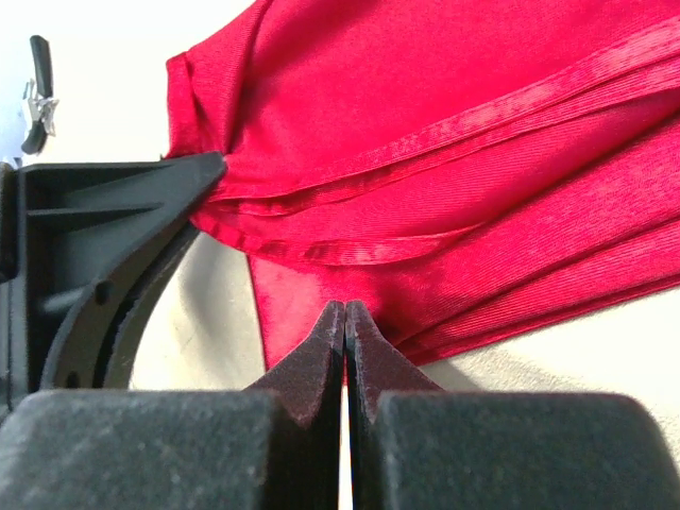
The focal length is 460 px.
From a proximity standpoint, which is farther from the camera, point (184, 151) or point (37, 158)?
point (37, 158)

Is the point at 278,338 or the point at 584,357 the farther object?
the point at 278,338

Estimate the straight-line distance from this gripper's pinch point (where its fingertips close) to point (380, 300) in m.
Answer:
0.013

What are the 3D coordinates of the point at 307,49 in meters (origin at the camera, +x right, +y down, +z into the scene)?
(-0.012, -0.076, 0.171)

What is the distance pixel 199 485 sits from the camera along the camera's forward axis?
30 mm

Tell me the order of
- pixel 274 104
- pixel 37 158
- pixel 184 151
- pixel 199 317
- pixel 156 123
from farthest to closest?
1. pixel 37 158
2. pixel 156 123
3. pixel 199 317
4. pixel 184 151
5. pixel 274 104

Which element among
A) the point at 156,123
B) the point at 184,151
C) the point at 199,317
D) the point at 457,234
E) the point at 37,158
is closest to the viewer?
the point at 457,234

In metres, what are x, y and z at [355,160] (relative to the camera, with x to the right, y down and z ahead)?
(0.005, -0.031, 0.155)

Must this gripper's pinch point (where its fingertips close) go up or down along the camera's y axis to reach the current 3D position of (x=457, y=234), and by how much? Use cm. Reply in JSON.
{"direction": "up", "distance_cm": 2.4}

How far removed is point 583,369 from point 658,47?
0.243 feet

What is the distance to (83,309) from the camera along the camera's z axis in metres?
0.159

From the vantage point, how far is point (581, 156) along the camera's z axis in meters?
0.109

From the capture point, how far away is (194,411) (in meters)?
0.034

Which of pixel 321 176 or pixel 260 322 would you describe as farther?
pixel 260 322

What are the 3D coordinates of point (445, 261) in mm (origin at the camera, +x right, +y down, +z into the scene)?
(31, 2, 135)

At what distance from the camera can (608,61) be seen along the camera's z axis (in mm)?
102

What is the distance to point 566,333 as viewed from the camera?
11.4 cm

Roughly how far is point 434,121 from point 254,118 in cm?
8.7

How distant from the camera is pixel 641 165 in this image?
0.102 meters

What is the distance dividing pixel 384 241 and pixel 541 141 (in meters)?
0.054

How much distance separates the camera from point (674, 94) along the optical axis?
3.77 inches

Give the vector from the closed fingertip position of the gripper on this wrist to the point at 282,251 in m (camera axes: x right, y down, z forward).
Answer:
(-0.023, -0.019, 0.027)

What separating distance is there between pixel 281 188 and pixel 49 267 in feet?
0.304

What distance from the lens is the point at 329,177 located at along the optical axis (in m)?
0.160

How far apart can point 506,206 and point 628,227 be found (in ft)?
0.098

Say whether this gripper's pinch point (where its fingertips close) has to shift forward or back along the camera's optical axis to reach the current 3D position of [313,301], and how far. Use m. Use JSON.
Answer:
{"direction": "forward", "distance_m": 0.025}
